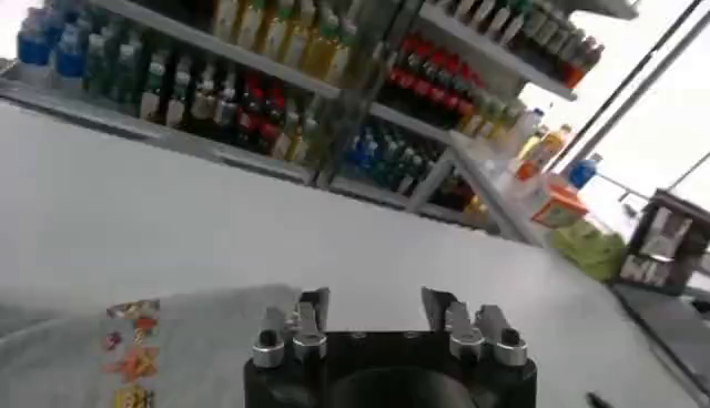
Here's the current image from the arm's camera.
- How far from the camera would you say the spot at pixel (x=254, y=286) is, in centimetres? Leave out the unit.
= 37.9
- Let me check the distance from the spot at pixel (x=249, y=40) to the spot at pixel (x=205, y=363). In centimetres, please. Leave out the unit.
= 104.6
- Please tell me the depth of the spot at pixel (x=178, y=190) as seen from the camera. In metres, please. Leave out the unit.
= 0.431
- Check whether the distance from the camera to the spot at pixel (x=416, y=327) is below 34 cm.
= No
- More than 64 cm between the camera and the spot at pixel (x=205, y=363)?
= No
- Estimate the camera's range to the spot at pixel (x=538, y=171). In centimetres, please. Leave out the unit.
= 118.2
